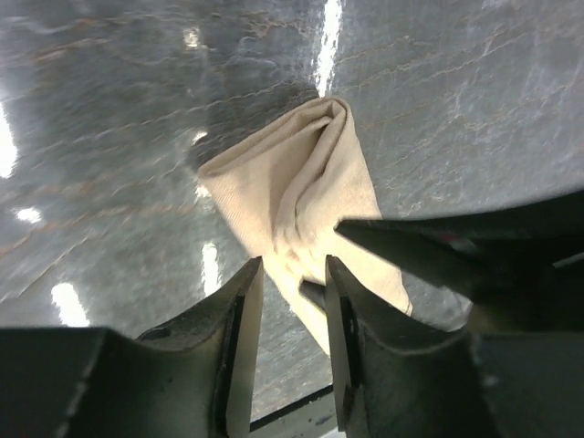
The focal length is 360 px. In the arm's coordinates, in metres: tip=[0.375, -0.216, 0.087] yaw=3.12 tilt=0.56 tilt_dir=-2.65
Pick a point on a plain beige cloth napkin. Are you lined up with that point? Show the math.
Plain beige cloth napkin: pixel (285, 184)
Going straight down, the gripper lands at: (245, 205)
Gap right in the image ≈ 0.023 m
Gap up in the image ≈ 0.006 m
Image right, in the arm's axes = (cos(yaw), sin(yaw)) = (cos(3.12), sin(3.12)) = (-1.000, 0.022)
Image up, in the arm's axes = (-sin(yaw), cos(yaw)) = (-0.022, -1.000)
Move = gap right × image right + gap up × image up = 0.023 × (-1.000, 0.022) + 0.006 × (-0.022, -1.000) = (-0.023, -0.005) m
New position = tip + move = (0.375, -0.216) + (-0.023, -0.005) = (0.352, -0.221) m
Distance to move = √((-0.023)² + (-0.005)²) = 0.024 m
Lined up (within 0.02 m)? 0.024 ≥ 0.02, so no
